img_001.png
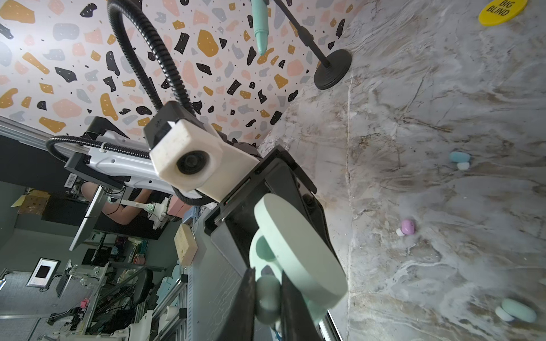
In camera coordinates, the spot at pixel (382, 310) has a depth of 279 millimetres.
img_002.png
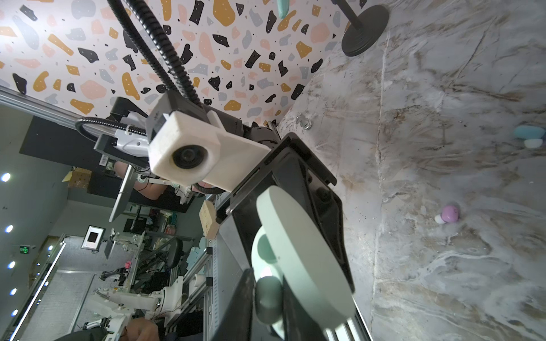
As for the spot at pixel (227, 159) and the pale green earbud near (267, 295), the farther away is the spot at pixel (227, 159).
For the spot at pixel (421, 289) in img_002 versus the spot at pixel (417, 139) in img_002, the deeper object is the spot at pixel (417, 139) in img_002.
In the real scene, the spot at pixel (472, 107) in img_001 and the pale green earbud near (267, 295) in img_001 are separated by 396 millimetres, point to point.
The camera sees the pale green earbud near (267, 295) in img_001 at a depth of 86 millimetres.
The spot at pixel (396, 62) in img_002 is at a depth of 389 millimetres.
